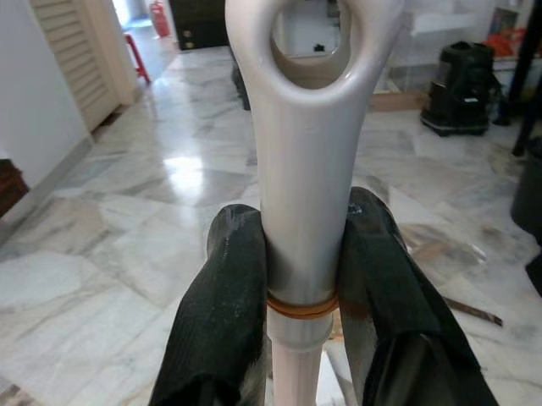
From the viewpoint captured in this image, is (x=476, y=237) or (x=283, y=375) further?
(x=476, y=237)

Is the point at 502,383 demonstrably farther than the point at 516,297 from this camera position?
No

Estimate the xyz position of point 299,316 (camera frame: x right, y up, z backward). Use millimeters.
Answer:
(7, -32, -95)

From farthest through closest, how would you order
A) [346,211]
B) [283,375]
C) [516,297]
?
1. [516,297]
2. [283,375]
3. [346,211]

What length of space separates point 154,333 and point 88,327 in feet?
0.729

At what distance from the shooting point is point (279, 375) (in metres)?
0.128

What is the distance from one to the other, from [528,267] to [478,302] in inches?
8.81

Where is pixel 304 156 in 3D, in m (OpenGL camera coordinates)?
(0.006, 0.009, -0.066)

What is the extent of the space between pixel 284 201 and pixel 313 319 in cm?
4.3

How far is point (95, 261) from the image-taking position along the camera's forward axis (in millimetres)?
1283

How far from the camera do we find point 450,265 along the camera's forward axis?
110.2 cm

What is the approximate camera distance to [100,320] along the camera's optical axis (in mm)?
1073

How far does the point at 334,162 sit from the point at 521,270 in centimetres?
126.8

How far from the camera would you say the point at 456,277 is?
3.480 feet

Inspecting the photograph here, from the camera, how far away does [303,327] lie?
0.330ft

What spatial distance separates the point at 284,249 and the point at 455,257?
1217mm

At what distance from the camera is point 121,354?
977mm

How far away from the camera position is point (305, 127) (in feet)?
0.205

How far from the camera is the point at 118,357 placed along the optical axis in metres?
0.971

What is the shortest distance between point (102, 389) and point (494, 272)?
1185 mm

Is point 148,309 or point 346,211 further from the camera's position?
point 148,309

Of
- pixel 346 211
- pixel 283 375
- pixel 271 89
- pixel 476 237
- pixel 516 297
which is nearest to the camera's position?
pixel 271 89

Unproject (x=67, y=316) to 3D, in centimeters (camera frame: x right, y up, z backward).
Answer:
(-66.2, -36.6, -109.7)
